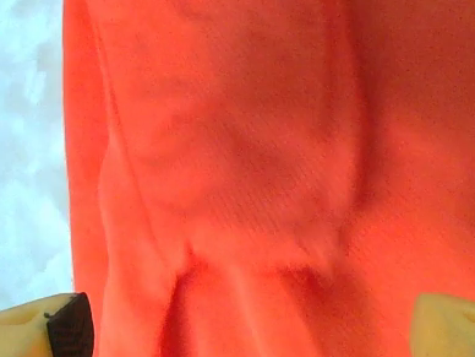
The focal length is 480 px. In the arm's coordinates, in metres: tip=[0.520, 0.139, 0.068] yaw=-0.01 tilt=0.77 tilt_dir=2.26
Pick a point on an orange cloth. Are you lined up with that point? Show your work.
Orange cloth: at (305, 118)
Spot straight below the gripper: (343, 276)
Offset right in the image ≈ -0.008 m
Offset up in the image ≈ 0.045 m
Image right, in the arm's axes = (cos(yaw), sin(yaw)) = (cos(-0.01), sin(-0.01)) = (1.000, -0.010)
Image up, in the arm's axes = (-sin(yaw), cos(yaw)) = (0.010, 1.000)
Move = offset right * image right + offset up * image up = -0.008 * (1.000, -0.010) + 0.045 * (0.010, 1.000) = (-0.008, 0.045) m
Target = tip + move = (0.520, 0.139) + (-0.008, 0.045) = (0.512, 0.184) m
Length of the move = sqrt((-0.008)^2 + 0.045^2) = 0.046 m
Lined up (within 0.02 m)? 0.046 >= 0.02, so no
